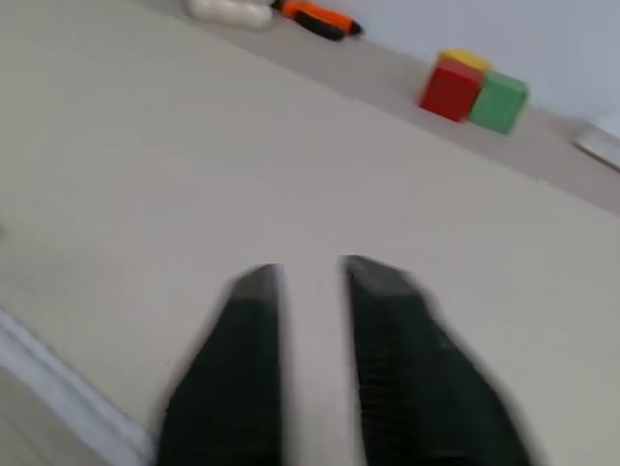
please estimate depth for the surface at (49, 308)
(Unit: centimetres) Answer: approx. 19.8 centimetres
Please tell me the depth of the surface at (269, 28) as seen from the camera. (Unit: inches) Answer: approx. 23.9 inches
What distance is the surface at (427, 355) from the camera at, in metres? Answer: approx. 0.070 metres
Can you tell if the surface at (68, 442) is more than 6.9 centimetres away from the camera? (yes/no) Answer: yes
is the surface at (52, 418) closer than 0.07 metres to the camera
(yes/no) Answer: no
